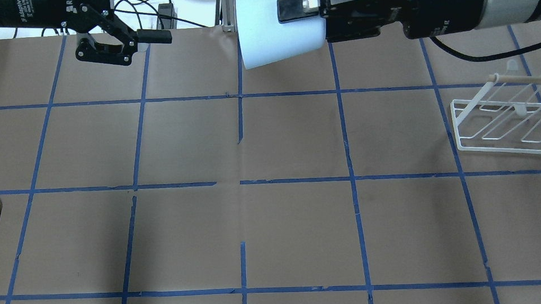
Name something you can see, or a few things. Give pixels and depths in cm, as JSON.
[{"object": "white wire cup rack", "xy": [532, 103], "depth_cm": 91.2}]
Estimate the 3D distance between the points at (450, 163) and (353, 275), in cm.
34.2
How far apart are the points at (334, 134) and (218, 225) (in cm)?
34.7
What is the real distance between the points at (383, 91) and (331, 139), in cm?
19.1
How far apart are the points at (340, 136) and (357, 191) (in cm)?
14.0
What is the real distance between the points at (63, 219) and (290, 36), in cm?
68.4
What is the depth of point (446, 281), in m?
0.773
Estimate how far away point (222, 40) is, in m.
1.055
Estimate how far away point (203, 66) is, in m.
1.031
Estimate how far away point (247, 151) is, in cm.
91.3
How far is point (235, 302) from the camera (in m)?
0.776
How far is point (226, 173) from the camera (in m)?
0.895
